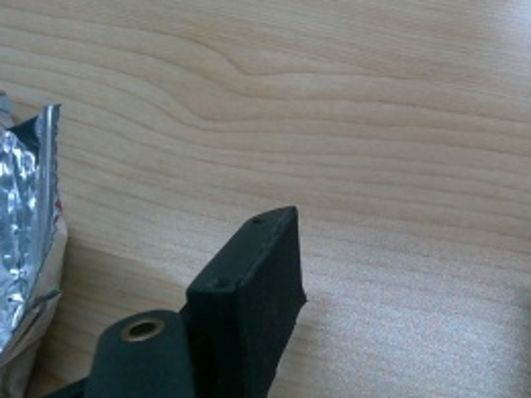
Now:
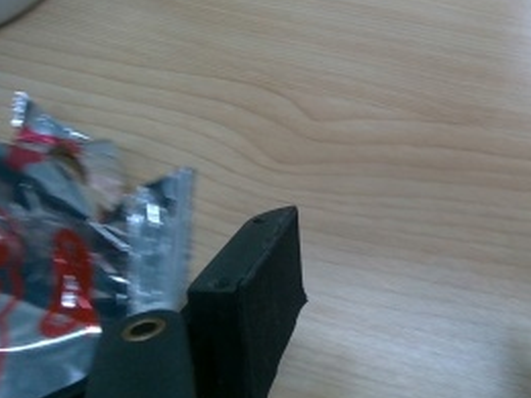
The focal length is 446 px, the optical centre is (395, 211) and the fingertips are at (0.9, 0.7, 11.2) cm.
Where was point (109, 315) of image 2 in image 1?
out of view
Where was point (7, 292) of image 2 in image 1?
out of view
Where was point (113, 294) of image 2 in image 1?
out of view
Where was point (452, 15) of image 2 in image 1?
out of view
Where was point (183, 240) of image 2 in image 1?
[51, 191]
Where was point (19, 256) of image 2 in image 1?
out of view
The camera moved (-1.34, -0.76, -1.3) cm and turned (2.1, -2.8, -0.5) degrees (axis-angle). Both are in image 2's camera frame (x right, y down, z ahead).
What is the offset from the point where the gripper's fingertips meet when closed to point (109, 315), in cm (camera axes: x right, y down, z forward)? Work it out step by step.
Same point in image 1: out of view, so can't triangulate
Depth by eye ~ 12.1 cm
Right of the camera = (x - centre x) * depth / focal length = (109 - 395) * 12.1 / 446 = -7.8 cm
Down from the camera = (y - centre y) * depth / focal length = (315 - 211) * 12.1 / 446 = 2.8 cm
From the fingertips = (right, down, depth) - fingertips = (-7.8, 2.8, 12.1) - (0.9, 0.7, 11.2) = (-8.7, 2.1, 0.9) cm
Between the fingers? no
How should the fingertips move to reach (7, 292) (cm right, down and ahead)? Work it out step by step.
Same point in image 1: out of view, so can't triangulate
Depth by eye ~ 12.3 cm
Right of the camera = (x - centre x) * depth / focal length = (7 - 395) * 12.3 / 446 = -10.7 cm
Down from the camera = (y - centre y) * depth / focal length = (292 - 211) * 12.3 / 446 = 2.2 cm
From the fingertips = (right, down, depth) - fingertips = (-10.7, 2.2, 12.3) - (0.9, 0.7, 11.2) = (-11.6, 1.5, 1.1) cm
Between the fingers? no
